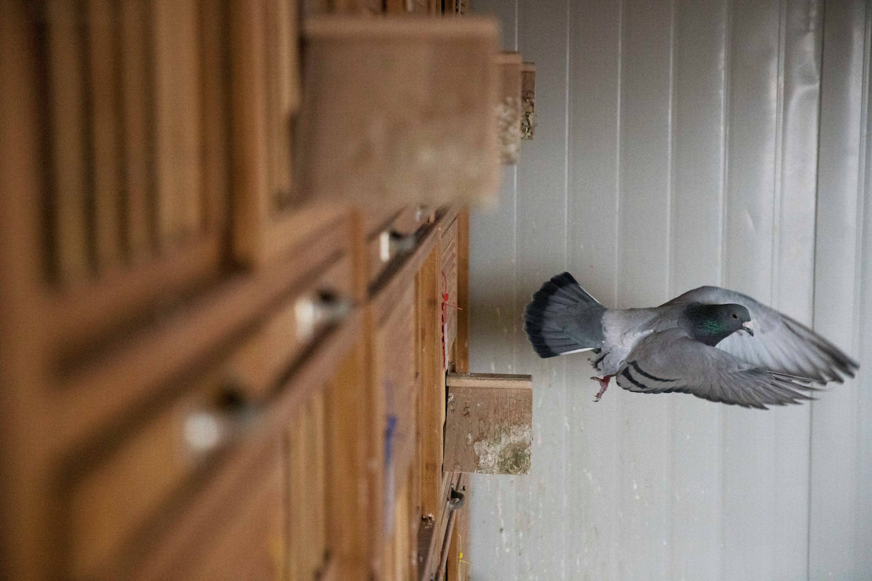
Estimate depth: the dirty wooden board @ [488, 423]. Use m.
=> Approximately 1.35 metres
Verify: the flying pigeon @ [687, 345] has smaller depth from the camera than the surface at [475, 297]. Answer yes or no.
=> Yes
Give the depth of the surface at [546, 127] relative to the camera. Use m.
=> Approximately 1.59 metres
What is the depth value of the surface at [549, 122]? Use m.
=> Approximately 1.59 metres
